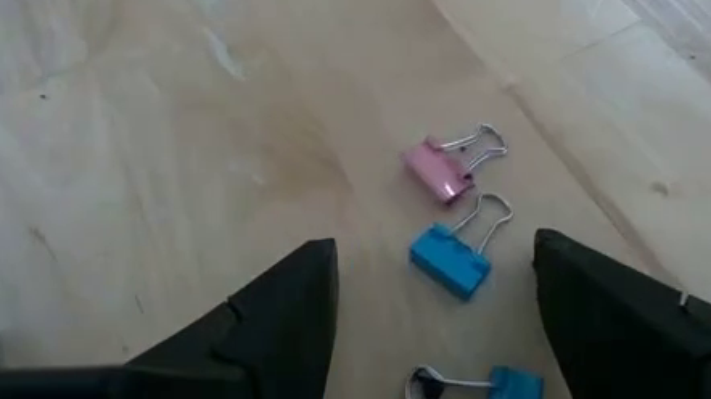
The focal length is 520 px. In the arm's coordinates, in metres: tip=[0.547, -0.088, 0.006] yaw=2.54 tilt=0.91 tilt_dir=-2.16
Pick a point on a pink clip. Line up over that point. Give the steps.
Pink clip: at (441, 171)
Where the gripper would land: (431, 252)
Gap right in the image ~ 0.003 m
Gap up in the image ~ 0.020 m
Image right, in the arm's axes = (cos(yaw), sin(yaw)) = (cos(2.54), sin(2.54)) = (-0.824, 0.566)
Image up, in the arm's axes = (-sin(yaw), cos(yaw)) = (-0.566, -0.824)
Move = gap right * image right + gap up * image up = 0.003 * (-0.824, 0.566) + 0.020 * (-0.566, -0.824) = (-0.014, -0.015) m
Goal = tip + move = (0.547, -0.088) + (-0.014, -0.015) = (0.533, -0.103) m
Distance to move = sqrt((-0.014)**2 + (-0.015)**2) = 0.021 m
Lined up already (within 0.02 m)? 0.021 >= 0.02, so no
